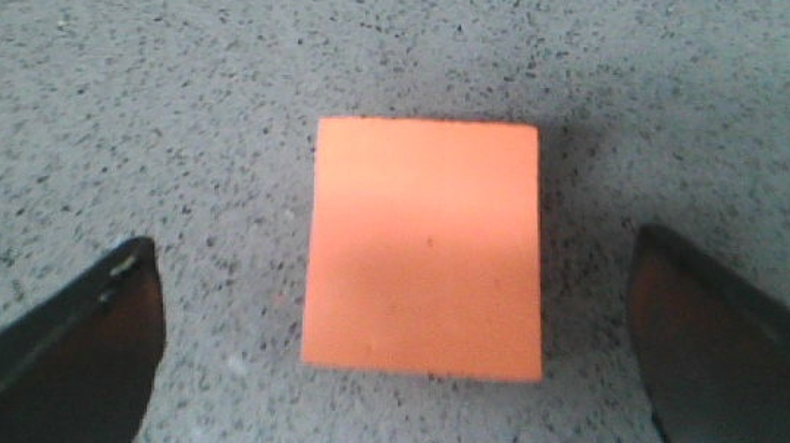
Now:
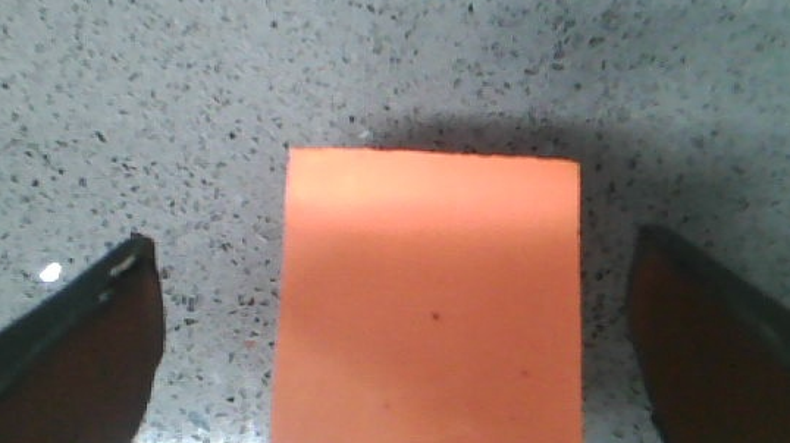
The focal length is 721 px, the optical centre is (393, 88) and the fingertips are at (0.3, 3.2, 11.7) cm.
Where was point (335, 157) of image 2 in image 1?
[353, 124]
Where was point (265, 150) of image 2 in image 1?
[292, 143]
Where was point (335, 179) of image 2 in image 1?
[353, 141]
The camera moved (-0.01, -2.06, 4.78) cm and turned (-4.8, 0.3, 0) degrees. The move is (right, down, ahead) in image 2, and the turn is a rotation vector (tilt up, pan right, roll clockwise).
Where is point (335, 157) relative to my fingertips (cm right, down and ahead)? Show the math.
Same point in image 1: (353, 124)
Lens distortion: small
Corrected for the turn = (353, 124) rotated by (4.8, -0.3, 0) degrees = (349, 64)
Disparity in y = 64 - 157 = -93 px
Pixels from centre = 64 - 88 = -24 px
Depth = (focal length × move down - pixels from centre × move ahead) / disparity = (721 × (-2.06) - (-24) × 4.78) / (-93) = (-1485.26 - (-114.72)) / (-93) = -1370.54 / (-93) = 14.7 cm
Right of the camera = (x - centre x) × depth / focal length = (335 - 393) × 14.7 / 721 = -1.2 cm
Down from the camera = (y - centre y) × depth / focal length = (157 - 88) × 14.7 / 721 = 1.4 cm
From the fingertips = (right, down, depth) - fingertips = (-1.2, 1.4, 14.7) - (0.3, 3.2, 11.7) = (-1.5, -1.8, 3.0) cm
Between the fingers? no
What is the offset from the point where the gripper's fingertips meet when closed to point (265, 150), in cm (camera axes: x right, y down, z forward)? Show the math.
Same point in image 1: (292, 143)
Lens distortion: small
Corrected for the turn = (292, 143) rotated by (4.8, -0.3, 0) degrees = (288, 83)
Disparity in y = 83 - 150 = -67 px
Pixels from centre = 83 - 88 = -5 px
Depth = (focal length × move down - pixels from centre × move ahead) / disparity = (721 × (-2.06) - (-5) × 4.78) / (-67) = (-1485.26 - (-23.9)) / (-67) = -1461.36 / (-67) = 21.8 cm
Right of the camera = (x - centre x) × depth / focal length = (265 - 393) × 21.8 / 721 = -3.9 cm
Down from the camera = (y - centre y) × depth / focal length = (150 - 88) × 21.8 / 721 = 1.9 cm
From the fingertips = (right, down, depth) - fingertips = (-3.9, 1.9, 21.8) - (0.3, 3.2, 11.7) = (-4.2, -1.3, 10.1) cm
Between the fingers? no
